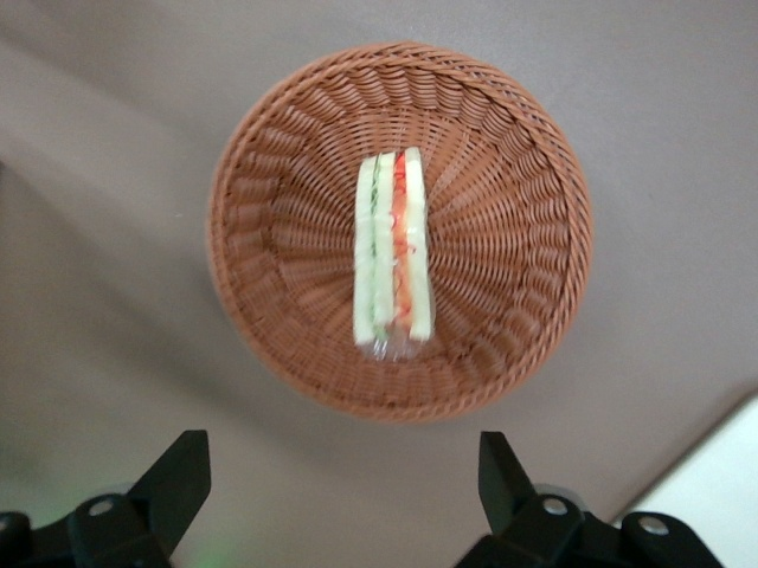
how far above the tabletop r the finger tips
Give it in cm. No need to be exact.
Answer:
26
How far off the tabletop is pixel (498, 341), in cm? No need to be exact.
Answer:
3
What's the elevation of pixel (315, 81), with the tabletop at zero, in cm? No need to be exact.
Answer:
5
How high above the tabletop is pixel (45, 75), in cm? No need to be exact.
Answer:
0
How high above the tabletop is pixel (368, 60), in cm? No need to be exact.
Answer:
5
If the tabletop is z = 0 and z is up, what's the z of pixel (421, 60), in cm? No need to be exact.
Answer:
5
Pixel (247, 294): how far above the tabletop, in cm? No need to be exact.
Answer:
4
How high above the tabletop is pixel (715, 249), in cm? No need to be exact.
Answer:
0
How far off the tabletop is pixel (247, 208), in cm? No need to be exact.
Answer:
3
